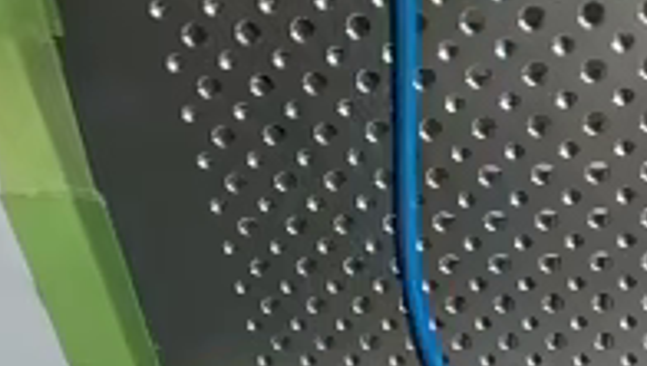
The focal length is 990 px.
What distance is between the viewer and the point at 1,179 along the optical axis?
16.40 inches

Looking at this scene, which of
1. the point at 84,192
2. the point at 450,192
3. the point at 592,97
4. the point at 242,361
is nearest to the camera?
the point at 592,97

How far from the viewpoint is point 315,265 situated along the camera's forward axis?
412mm

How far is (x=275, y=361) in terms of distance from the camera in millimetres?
438

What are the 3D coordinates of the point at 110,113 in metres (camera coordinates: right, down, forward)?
(-0.078, -0.025, 0.391)

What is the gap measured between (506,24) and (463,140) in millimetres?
47

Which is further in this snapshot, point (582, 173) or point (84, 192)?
point (84, 192)

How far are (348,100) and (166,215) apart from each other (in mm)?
95

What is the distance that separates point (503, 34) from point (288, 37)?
7.5 centimetres

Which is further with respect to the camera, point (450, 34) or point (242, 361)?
point (242, 361)

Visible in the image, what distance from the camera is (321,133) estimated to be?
37.9 cm

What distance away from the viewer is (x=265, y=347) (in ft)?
1.430

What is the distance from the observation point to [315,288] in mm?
414

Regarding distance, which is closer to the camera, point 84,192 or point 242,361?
point 84,192

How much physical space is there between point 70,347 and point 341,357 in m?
0.122

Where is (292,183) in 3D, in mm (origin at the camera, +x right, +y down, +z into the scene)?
(-12, 0, 394)

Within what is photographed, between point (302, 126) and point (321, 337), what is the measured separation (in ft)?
0.337

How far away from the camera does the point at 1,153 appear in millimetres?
409

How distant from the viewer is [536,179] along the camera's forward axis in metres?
0.364

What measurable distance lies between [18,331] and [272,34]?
0.641 ft

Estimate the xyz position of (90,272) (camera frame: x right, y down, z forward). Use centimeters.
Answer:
(-9.6, 3.8, 43.2)

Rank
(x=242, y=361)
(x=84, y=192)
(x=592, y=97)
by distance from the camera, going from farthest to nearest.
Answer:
1. (x=242, y=361)
2. (x=84, y=192)
3. (x=592, y=97)

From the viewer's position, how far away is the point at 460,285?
1.297 ft
